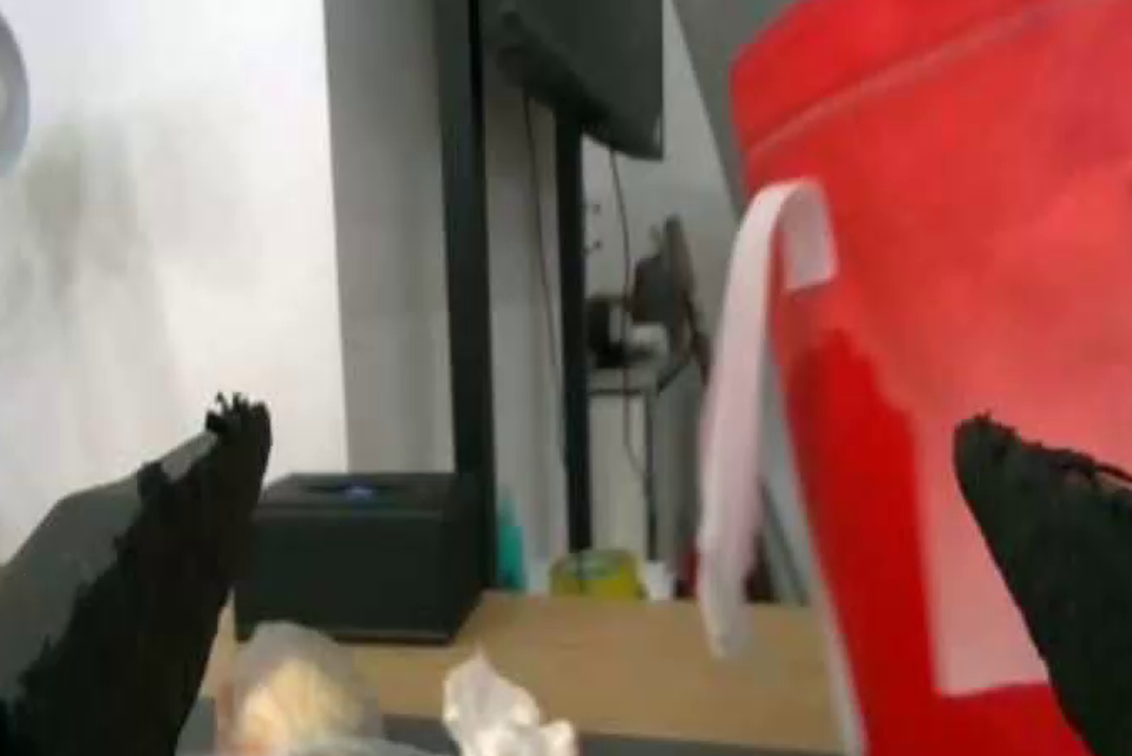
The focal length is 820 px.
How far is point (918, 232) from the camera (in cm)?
19.5
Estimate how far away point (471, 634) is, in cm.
71.9
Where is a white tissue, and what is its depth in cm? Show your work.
Pixel: (519, 753)
Endpoints: (446, 723), (570, 723)
Size in pixels = 570 − 446 = 124 px
Physical size ≈ 7.8 cm
Depth = focal length × physical size ÷ size in pixels = 820 × 7.8 ÷ 124 = 51.6 cm
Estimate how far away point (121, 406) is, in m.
0.937
